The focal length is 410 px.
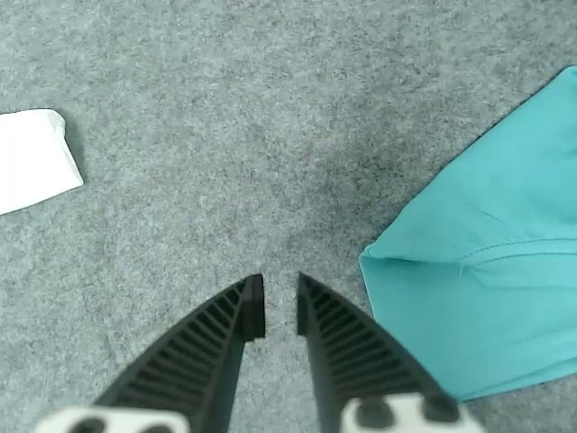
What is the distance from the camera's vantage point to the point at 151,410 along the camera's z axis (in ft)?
0.256

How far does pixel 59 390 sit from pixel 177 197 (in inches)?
5.67

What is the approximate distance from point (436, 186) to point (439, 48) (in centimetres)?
9.4

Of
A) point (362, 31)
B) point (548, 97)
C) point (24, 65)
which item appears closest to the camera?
point (548, 97)

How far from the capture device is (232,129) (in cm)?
28.0

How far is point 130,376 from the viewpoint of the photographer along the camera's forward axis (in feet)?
0.287

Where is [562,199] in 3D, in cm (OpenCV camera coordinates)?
(16.1, -1.0, 23.8)

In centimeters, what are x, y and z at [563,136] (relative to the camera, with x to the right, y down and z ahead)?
(16.7, -4.9, 24.5)

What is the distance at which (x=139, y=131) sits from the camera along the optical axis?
291mm

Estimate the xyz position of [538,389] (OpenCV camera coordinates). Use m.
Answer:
(0.136, 0.093, 0.219)

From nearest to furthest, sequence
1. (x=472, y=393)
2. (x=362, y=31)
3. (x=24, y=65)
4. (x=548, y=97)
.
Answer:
(x=472, y=393) → (x=548, y=97) → (x=362, y=31) → (x=24, y=65)

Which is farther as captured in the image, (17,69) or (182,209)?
(17,69)

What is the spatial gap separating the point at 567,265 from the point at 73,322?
30.4 cm

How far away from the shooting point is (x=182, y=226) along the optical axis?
271 millimetres

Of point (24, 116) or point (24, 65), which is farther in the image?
point (24, 65)

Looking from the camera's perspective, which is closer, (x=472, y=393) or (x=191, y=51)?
(x=472, y=393)

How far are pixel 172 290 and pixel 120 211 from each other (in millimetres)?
68

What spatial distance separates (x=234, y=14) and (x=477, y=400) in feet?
0.972

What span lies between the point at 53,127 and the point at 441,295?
27.9cm

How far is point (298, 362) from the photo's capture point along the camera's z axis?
0.242 m

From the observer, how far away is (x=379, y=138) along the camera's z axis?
26.3cm

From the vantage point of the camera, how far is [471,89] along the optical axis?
0.853 feet

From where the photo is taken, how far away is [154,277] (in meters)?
0.266
